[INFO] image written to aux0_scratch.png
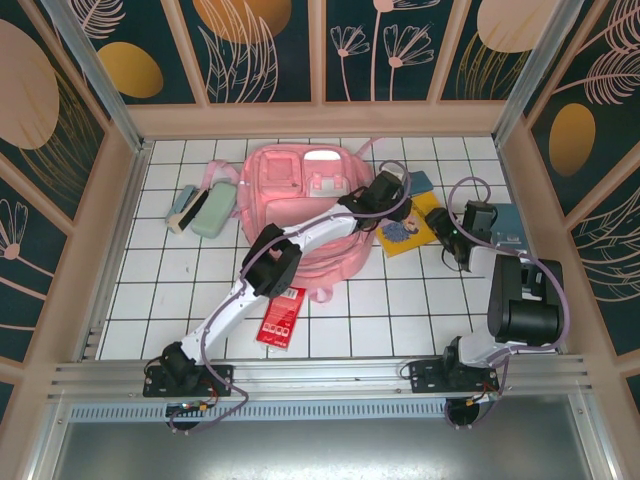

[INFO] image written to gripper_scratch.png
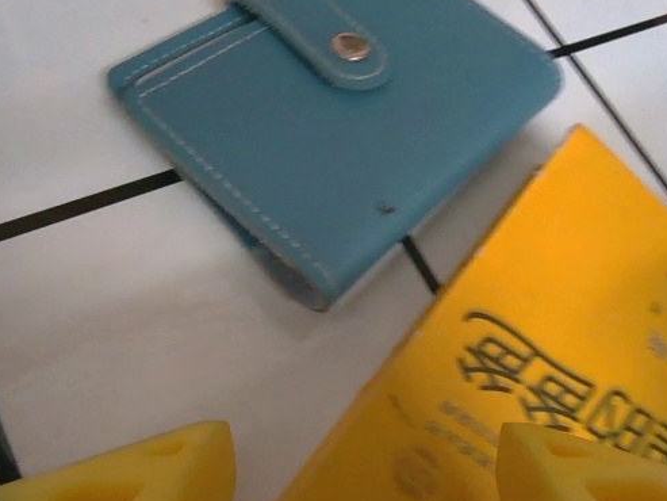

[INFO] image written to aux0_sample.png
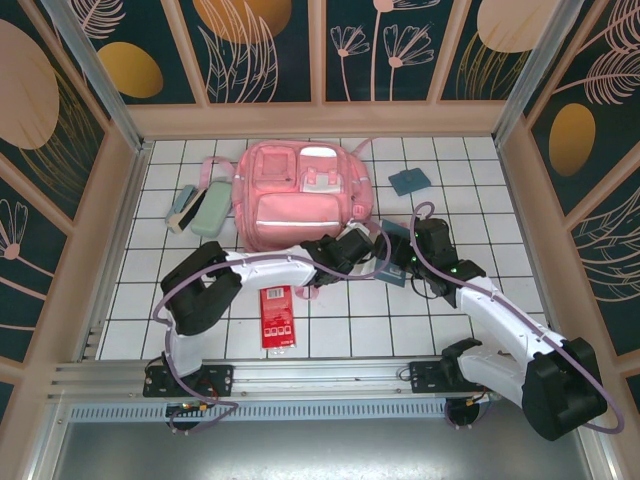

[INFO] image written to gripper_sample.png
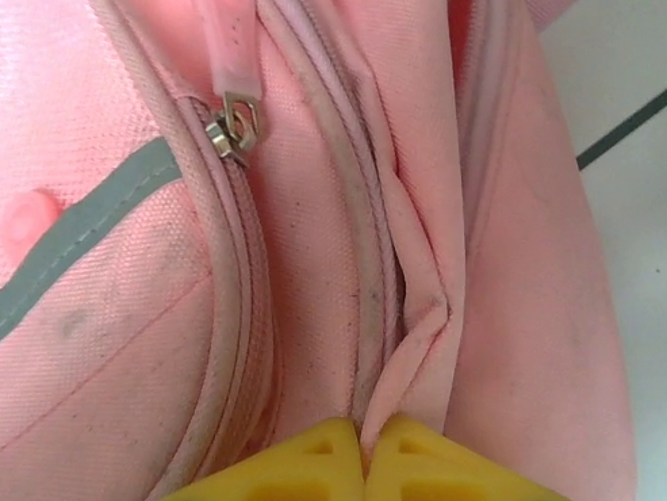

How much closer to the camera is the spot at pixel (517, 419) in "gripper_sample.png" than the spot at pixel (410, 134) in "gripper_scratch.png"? 1 inch.
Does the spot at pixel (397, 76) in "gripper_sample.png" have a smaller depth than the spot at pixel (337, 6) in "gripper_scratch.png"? Yes.
